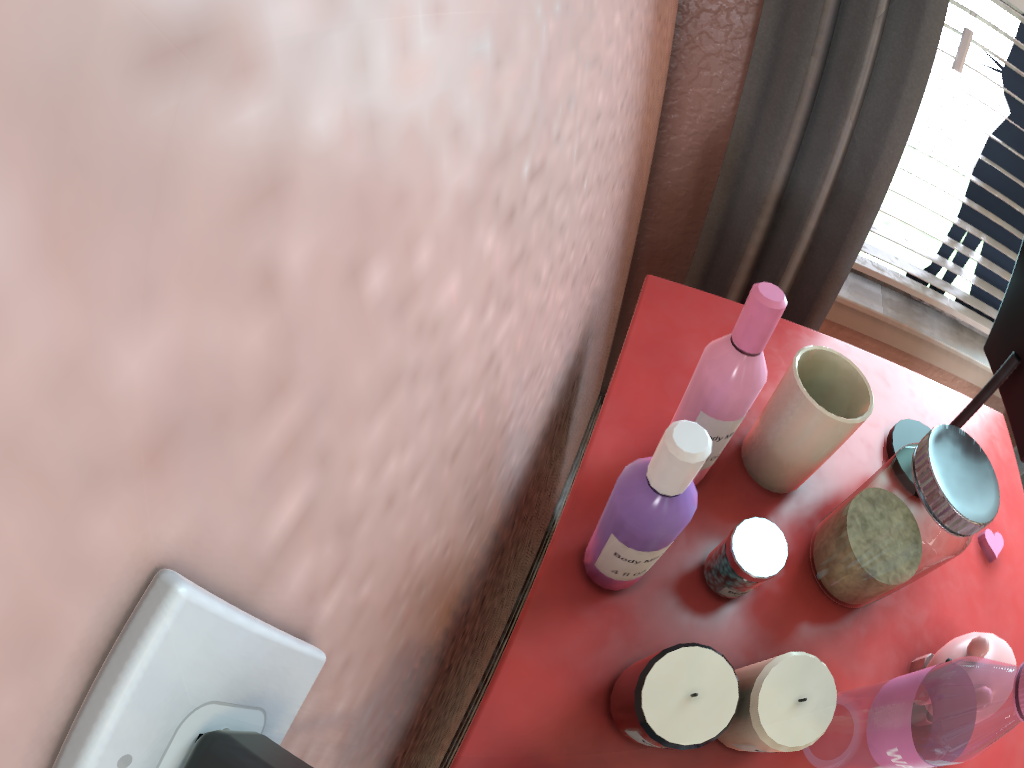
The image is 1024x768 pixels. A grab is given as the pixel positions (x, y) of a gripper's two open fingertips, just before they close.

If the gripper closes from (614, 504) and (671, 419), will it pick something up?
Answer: Yes

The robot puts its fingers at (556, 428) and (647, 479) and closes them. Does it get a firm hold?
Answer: No

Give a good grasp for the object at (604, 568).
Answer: [[605, 444], [720, 522]]

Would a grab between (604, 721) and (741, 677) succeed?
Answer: Yes

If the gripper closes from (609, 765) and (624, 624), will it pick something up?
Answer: No

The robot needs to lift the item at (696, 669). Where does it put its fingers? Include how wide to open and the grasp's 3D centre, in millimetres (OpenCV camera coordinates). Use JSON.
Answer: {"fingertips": [[669, 632], [681, 762]], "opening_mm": 83, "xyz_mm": [96, 183, 225]}

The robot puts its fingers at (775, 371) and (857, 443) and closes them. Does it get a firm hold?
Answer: Yes

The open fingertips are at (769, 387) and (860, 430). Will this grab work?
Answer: Yes

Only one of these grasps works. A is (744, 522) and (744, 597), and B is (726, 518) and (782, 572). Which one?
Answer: B

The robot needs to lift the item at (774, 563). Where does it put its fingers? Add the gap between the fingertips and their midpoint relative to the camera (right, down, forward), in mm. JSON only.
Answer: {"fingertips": [[715, 527], [767, 596]], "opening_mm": 66, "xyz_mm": [165, 128, 299]}

